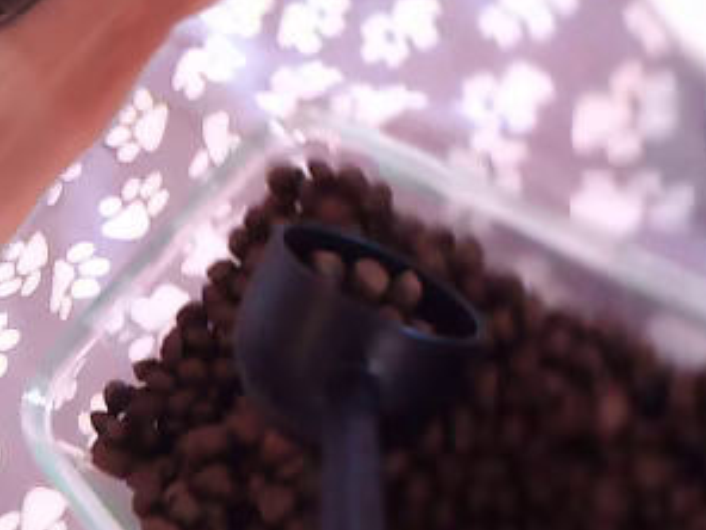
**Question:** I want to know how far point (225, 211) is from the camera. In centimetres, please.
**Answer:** 29.5

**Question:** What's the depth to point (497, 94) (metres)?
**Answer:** 0.353

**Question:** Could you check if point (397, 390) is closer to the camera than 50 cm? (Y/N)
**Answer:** Y

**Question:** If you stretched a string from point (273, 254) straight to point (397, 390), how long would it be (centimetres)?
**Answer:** 3.5

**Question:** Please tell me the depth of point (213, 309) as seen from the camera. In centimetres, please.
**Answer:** 28.6

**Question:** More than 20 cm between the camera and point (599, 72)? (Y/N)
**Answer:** Y

